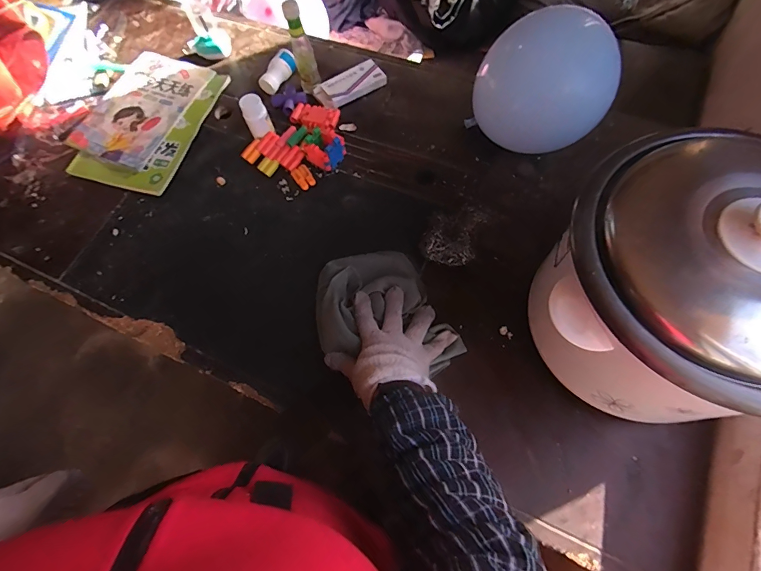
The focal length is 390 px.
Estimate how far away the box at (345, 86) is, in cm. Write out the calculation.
Edges: (318, 101), (381, 69)
Actual size ~ 13.4 cm
Size in pixels = sqrt((381 - 318)**2 + (101 - 69)**2) = 71 px
Depth = focal length * actual size / size in pixels = 390 * 13.4 / 71 = 73.6 cm
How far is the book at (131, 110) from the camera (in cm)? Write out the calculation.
Edges: (177, 60), (99, 160)
Actual size ~ 24.5 cm
Size in pixels = sqrt((177 - 99)**2 + (160 - 60)**2) = 127 px
Depth = focal length * actual size / size in pixels = 390 * 24.5 / 127 = 75.2 cm
